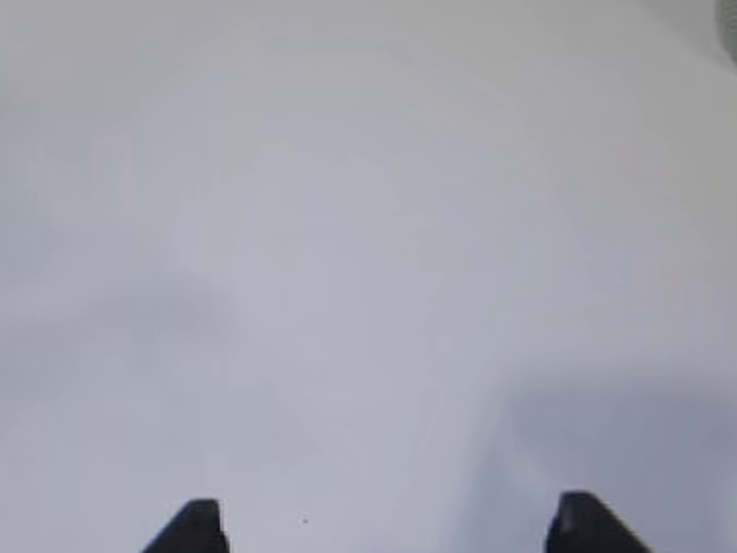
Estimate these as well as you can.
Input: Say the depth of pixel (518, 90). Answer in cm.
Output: 46.3 centimeters
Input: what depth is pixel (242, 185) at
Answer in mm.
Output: 459 millimeters
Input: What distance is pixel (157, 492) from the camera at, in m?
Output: 0.398 meters
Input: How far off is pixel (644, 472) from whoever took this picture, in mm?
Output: 378 millimeters
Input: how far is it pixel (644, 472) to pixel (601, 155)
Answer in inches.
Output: 5.8 inches
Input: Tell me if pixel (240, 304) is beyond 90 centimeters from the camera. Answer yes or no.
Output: no
